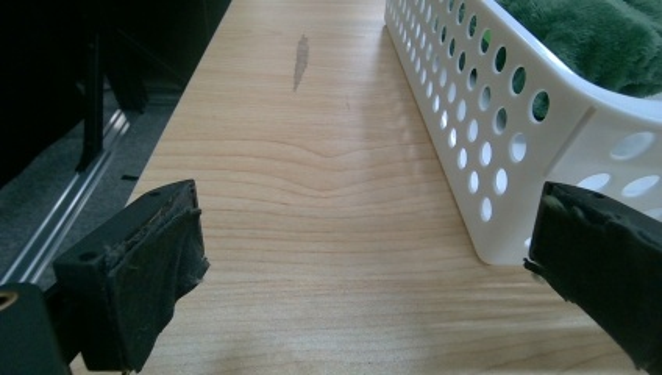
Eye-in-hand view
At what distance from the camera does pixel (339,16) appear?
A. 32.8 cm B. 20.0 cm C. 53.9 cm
A
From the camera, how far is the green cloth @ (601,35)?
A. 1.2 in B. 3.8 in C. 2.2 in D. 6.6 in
D
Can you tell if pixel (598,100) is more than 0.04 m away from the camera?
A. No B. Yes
B
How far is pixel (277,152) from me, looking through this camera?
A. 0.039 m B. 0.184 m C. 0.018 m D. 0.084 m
B
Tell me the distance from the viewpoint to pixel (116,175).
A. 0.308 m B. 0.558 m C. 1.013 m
C
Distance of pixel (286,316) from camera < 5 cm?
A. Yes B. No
B
